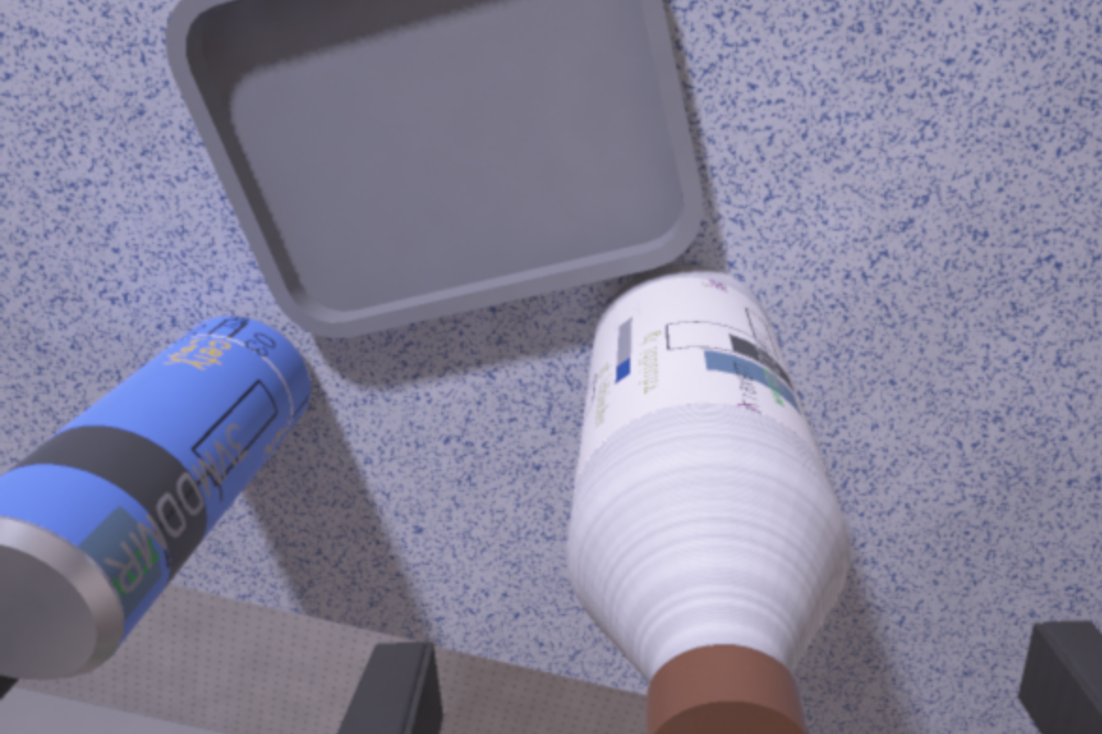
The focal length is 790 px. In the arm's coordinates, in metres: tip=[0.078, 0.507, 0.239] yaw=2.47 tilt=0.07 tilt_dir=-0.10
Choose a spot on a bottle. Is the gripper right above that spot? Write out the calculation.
Bottle: pixel (704, 526)
Going straight down, the gripper lands at: (676, 249)
Gap right in the picture ≈ 0.000 m
Gap up in the picture ≈ -0.016 m
Picture right, in the arm's axes = (cos(yaw), sin(yaw)) = (cos(2.47), sin(2.47)) = (-0.783, 0.622)
Picture up, in the arm's axes = (-sin(yaw), cos(yaw)) = (-0.622, -0.783)
Move = gap right * picture right + gap up * picture up = 0.000 * (-0.783, 0.622) + (-0.016) * (-0.622, -0.783) = (0.010, 0.013) m
Goal = tip + move = (0.078, 0.507) + (0.010, 0.013) = (0.088, 0.520) m
Length of the move = sqrt(0.010^2 + 0.013^2) = 0.016 m
Lined up (within 0.02 m)? 0.016 < 0.02, so yes
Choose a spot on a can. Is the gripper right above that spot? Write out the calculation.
Can: pixel (136, 492)
Going straight down, the gripper lands at: (676, 249)
Gap right in the picture ≈ -0.150 m
Gap up in the picture ≈ -0.033 m
Picture right, in the arm's axes = (cos(yaw), sin(yaw)) = (cos(2.47), sin(2.47)) = (-0.783, 0.622)
Picture up, in the arm's axes = (-sin(yaw), cos(yaw)) = (-0.622, -0.783)
Move = gap right * picture right + gap up * picture up = -0.150 * (-0.783, 0.622) + (-0.033) * (-0.622, -0.783) = (0.138, -0.067) m
Goal = tip + move = (0.078, 0.507) + (0.138, -0.067) = (0.216, 0.440) m
Length of the move = sqrt(0.138^2 + (-0.067)^2) = 0.153 m
Lined up (within 0.02 m)? 0.153 >= 0.02, so no
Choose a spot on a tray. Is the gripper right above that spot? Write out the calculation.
Tray: pixel (445, 111)
Going straight down, the gripper lands at: (676, 249)
Gap right in the picture ≈ -0.079 m
Gap up in the picture ≈ 0.052 m
Picture right, in the arm's axes = (cos(yaw), sin(yaw)) = (cos(2.47), sin(2.47)) = (-0.783, 0.622)
Picture up, in the arm's axes = (-sin(yaw), cos(yaw)) = (-0.622, -0.783)
Move = gap right * picture right + gap up * picture up = -0.079 * (-0.783, 0.622) + 0.052 * (-0.622, -0.783) = (0.030, -0.090) m
Goal = tip + move = (0.078, 0.507) + (0.030, -0.090) = (0.108, 0.417) m
Length of the move = sqrt(0.030^2 + (-0.090)^2) = 0.095 m
Lined up (within 0.02 m)? 0.095 >= 0.02, so no
